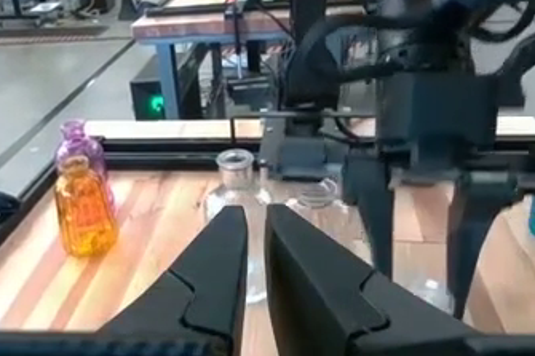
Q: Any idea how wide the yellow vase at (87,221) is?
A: 5.5 centimetres.
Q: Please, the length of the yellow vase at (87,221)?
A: 11.5 centimetres.
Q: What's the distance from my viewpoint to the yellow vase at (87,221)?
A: 58.8 centimetres.
